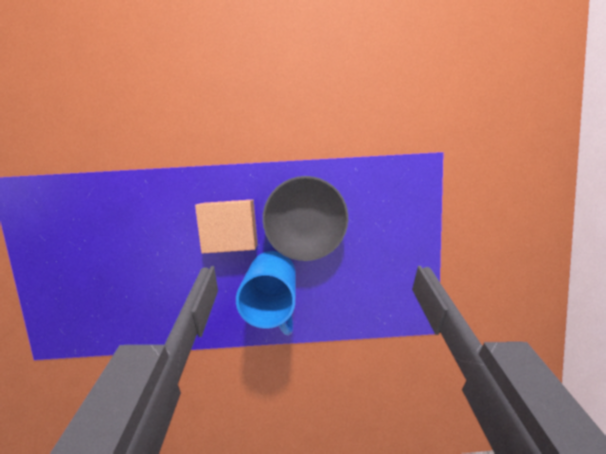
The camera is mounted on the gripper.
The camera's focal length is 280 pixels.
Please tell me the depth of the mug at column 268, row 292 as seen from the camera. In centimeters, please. 46.1 cm from the camera.
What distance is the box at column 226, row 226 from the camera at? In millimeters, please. 410 mm, roughly.
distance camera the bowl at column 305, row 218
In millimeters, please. 441 mm or so.
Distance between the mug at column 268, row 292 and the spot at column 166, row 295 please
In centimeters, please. Around 16.7 cm.
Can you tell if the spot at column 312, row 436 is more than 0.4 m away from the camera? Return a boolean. True
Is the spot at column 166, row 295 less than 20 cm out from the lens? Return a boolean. False
